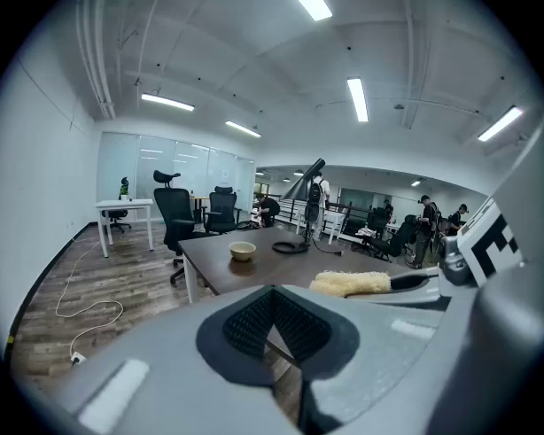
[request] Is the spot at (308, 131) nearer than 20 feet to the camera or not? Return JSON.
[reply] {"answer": true}
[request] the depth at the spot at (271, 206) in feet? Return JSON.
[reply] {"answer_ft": 11.1}
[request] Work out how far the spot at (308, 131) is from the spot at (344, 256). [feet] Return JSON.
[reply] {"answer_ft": 13.1}
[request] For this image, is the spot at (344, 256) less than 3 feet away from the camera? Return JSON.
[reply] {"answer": true}
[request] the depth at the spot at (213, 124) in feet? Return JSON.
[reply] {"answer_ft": 11.8}
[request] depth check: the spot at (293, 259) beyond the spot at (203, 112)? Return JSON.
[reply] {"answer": false}
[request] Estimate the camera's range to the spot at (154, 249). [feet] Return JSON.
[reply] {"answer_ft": 5.7}
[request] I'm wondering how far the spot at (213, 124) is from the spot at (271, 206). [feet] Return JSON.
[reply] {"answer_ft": 10.9}
